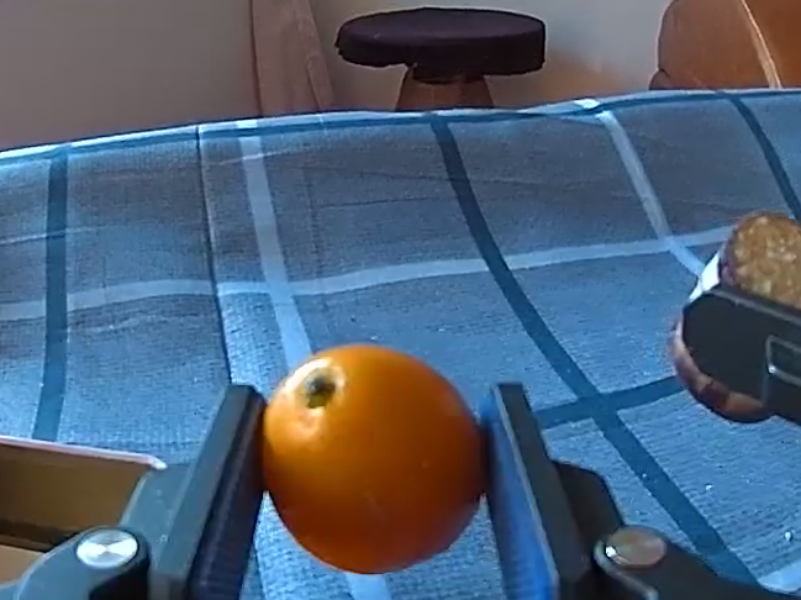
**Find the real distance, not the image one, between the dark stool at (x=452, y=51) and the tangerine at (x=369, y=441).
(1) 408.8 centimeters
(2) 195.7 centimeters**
2

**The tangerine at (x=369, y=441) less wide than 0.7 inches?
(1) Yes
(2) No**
2

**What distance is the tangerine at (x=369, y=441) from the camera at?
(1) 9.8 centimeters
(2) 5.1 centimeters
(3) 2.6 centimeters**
1

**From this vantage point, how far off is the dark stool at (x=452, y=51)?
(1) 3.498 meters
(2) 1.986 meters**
2

